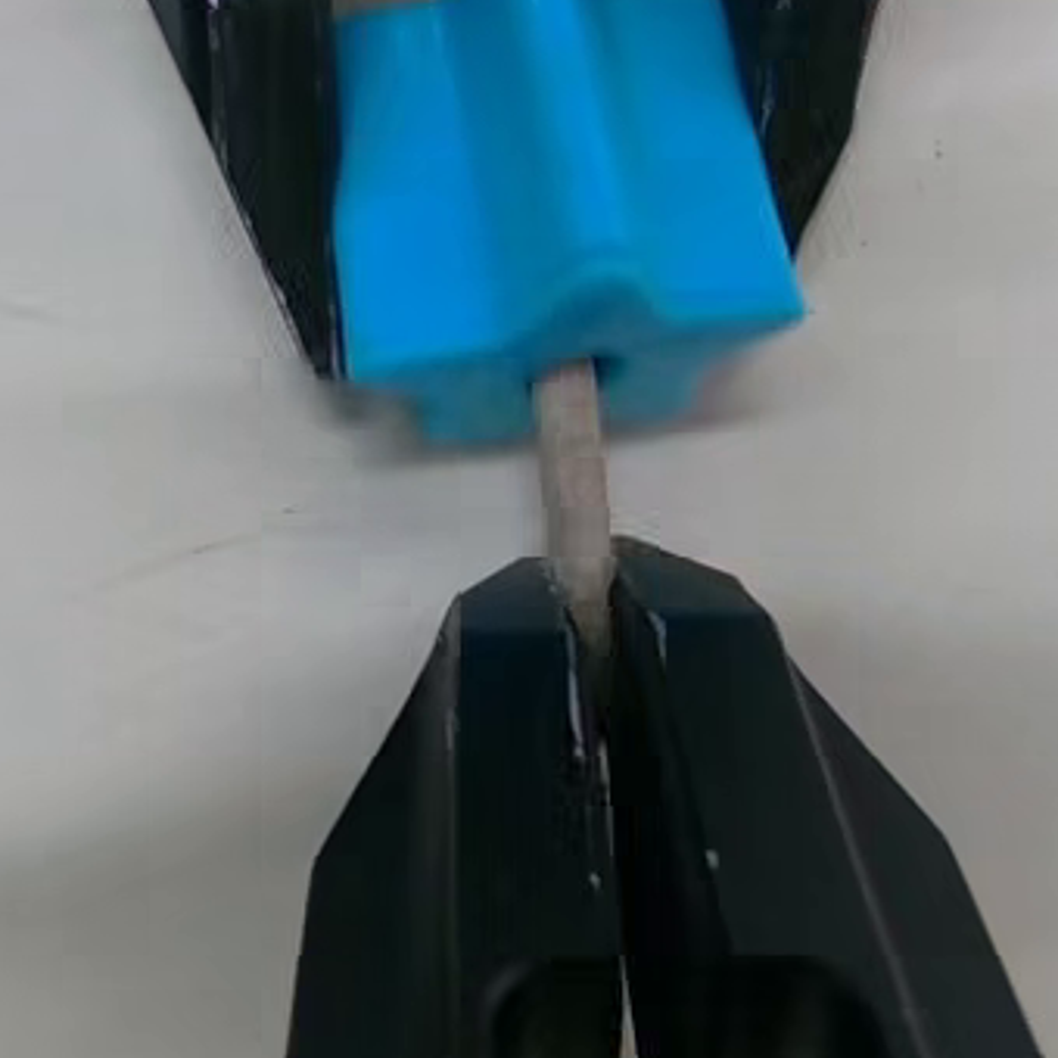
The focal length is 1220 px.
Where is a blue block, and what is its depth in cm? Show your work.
Position in the image: (555, 188)
Endpoints: (338, 196), (757, 144)
Apparent size = √((757 − 338)² + (196 − 144)²) = 422 px
Physical size ≈ 3.2 cm
Depth = focal length × physical size ÷ apparent size = 1220 × 3.2 ÷ 422 = 9.3 cm
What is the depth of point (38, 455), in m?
0.101
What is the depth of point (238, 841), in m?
0.093
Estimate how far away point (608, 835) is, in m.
0.064
